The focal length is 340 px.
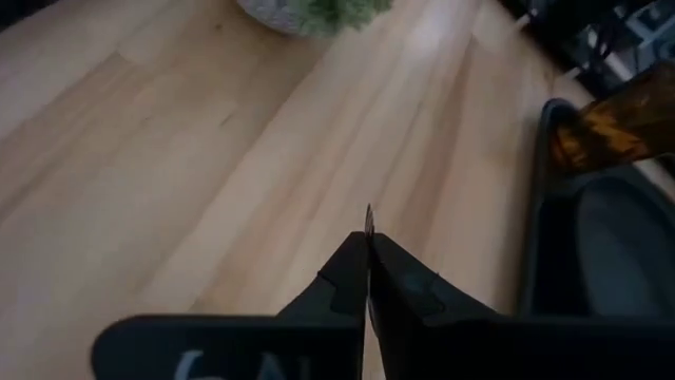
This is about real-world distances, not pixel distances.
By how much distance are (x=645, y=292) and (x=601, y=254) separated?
0.263ft

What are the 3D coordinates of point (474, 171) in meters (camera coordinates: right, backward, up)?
(0.122, -0.310, 0.020)

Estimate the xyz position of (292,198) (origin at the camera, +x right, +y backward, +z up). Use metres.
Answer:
(-0.030, -0.213, -0.004)

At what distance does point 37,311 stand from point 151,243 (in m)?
0.05

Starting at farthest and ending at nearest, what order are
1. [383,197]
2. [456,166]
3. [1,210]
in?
[456,166]
[383,197]
[1,210]

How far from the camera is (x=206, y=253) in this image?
178 millimetres

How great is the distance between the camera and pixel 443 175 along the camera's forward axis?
288mm

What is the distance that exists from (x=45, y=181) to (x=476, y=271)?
27.6 centimetres

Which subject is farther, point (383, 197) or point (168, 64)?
point (383, 197)

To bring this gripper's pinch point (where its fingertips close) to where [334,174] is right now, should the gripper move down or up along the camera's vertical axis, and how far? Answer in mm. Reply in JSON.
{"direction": "up", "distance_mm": 32}

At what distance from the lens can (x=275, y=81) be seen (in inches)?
9.33

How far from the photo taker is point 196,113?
0.20 m

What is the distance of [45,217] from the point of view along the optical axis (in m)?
0.15

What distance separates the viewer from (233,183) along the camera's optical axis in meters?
0.20

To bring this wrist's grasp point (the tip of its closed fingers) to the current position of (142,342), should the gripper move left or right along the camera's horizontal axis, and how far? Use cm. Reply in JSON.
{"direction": "left", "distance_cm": 3.0}

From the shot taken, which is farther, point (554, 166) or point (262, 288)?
point (554, 166)

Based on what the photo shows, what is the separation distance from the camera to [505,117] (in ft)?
1.20

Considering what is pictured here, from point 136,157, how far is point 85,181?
0.082 feet

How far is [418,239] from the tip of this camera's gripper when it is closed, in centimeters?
15.0

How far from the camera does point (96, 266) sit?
6.08 inches

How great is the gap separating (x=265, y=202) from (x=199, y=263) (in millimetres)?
50

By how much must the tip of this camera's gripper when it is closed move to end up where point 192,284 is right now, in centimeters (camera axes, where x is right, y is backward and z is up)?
(-8.4, -6.1, -2.7)

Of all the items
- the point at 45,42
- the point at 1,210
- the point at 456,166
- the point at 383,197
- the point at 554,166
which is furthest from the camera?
the point at 554,166

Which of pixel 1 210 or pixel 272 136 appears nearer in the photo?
pixel 1 210

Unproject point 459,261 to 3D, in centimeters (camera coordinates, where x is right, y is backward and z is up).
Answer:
(9.2, -26.3, -5.3)

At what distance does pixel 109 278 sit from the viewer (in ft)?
0.51

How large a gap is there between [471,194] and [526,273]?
7.6 cm
